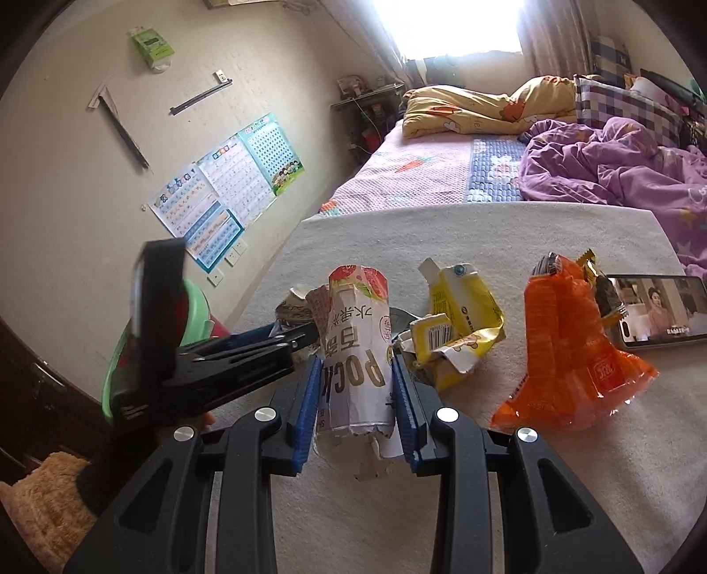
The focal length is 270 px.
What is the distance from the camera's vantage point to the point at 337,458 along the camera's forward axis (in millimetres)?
97

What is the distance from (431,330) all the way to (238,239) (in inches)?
65.37

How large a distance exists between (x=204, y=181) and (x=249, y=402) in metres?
1.538

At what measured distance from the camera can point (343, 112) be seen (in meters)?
2.239

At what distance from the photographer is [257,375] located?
0.145 meters

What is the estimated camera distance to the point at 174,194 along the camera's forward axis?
45.94 inches

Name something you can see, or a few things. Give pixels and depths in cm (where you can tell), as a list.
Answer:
- torn yellow paper carton (460, 327): 18.9 cm
- video (654, 309)
- orange plastic packet (570, 353): 11.6 cm

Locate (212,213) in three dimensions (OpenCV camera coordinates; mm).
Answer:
(-835, -495, 1396)

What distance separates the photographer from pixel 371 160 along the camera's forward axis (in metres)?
1.322

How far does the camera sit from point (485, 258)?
0.774ft

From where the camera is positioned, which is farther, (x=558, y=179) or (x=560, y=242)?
(x=558, y=179)

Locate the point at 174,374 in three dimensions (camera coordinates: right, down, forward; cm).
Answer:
(-9.8, 4.2, 12.1)

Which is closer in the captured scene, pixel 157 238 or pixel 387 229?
pixel 387 229

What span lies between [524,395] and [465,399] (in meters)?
0.045

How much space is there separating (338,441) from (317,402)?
1.8cm

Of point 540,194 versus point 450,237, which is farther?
point 540,194

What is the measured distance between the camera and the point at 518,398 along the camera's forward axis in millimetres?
135

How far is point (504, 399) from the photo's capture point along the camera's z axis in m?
0.154
